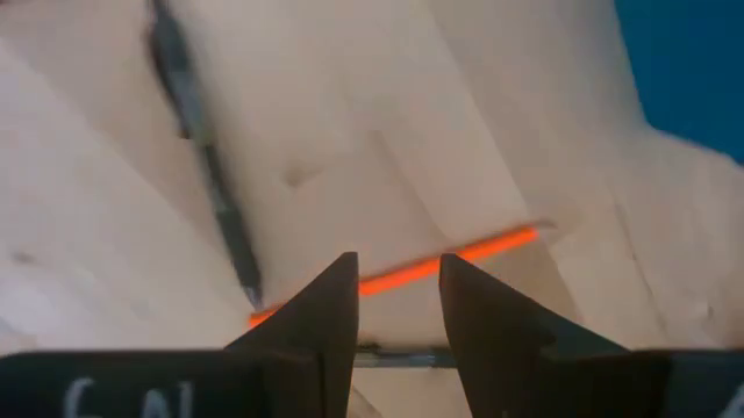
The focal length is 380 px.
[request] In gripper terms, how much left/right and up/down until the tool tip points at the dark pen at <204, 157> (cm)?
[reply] Left by 8.1 centimeters and up by 1.9 centimeters
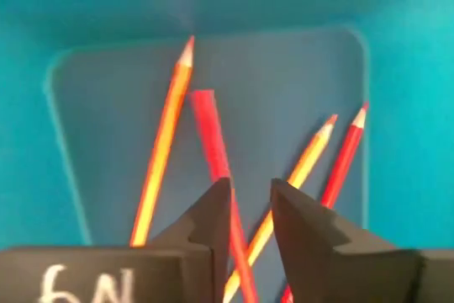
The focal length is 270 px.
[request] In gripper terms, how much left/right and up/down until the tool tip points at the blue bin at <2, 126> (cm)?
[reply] Left by 8.7 centimeters and up by 3.0 centimeters
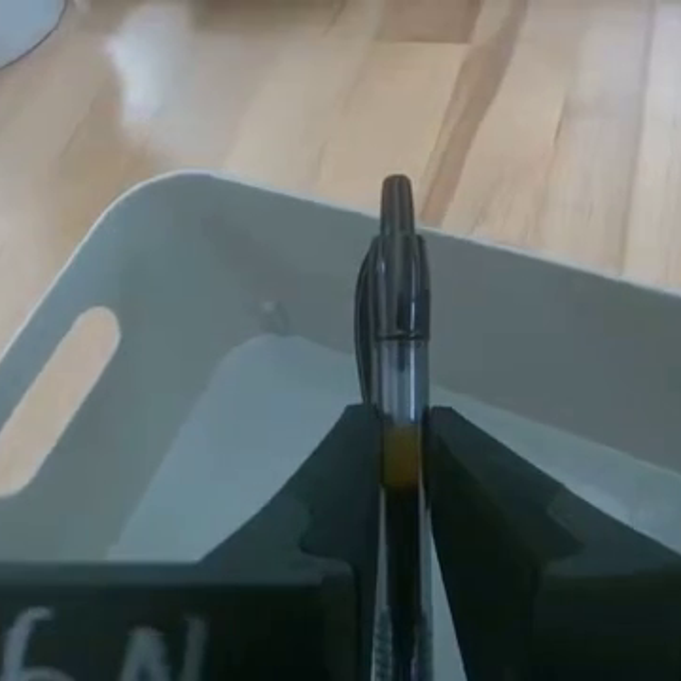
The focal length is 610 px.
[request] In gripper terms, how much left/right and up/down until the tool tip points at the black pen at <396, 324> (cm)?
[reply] Right by 0.1 centimeters and up by 2.2 centimeters
